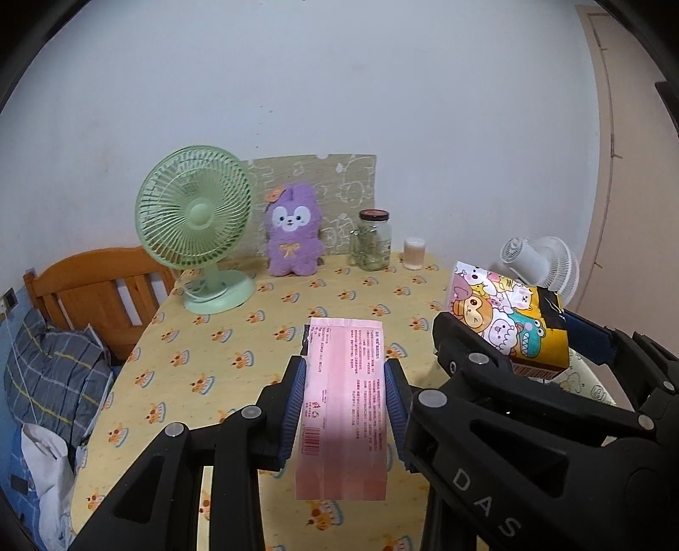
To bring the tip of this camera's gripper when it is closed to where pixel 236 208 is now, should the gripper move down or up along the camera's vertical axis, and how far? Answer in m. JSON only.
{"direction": "up", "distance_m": 0.188}

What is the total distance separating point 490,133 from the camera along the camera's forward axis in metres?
0.589

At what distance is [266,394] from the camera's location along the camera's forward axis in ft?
0.284

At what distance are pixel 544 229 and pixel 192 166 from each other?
113.1cm

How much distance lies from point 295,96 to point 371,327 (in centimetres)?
63.6

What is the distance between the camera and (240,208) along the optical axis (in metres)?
0.421

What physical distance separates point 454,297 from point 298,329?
1.166 ft

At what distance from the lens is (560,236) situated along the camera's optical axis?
80.9cm

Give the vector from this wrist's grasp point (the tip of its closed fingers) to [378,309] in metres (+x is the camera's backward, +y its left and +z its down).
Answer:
(-0.369, -0.070, -0.010)

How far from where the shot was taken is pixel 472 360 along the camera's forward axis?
7.6 centimetres

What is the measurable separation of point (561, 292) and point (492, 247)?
0.303 metres

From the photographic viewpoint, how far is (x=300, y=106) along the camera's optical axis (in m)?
0.513

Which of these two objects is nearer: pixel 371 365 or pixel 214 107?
pixel 371 365

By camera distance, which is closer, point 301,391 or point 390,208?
point 301,391

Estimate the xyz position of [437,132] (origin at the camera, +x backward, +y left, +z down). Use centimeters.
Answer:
(-58.4, -26.2, -45.2)

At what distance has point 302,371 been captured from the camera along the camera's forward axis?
0.367 ft

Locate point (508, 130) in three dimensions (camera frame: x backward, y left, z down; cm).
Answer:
(-58.3, -53.1, -53.1)

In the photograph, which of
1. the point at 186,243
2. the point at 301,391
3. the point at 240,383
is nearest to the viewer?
the point at 301,391

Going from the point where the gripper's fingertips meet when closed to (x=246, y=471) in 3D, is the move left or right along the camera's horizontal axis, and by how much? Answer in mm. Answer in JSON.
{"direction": "left", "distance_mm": 23}

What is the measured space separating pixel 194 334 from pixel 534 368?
0.493 m

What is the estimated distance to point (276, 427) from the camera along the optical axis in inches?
2.79

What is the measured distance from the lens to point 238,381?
0.341m

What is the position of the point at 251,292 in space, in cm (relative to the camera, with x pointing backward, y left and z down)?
(-55.1, 20.0, -0.9)

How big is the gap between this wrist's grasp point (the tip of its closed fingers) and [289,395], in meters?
0.047

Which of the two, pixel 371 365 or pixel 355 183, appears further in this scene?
pixel 355 183

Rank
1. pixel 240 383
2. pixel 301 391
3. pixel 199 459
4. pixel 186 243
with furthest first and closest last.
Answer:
pixel 186 243
pixel 240 383
pixel 301 391
pixel 199 459

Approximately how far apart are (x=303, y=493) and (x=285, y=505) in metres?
0.171
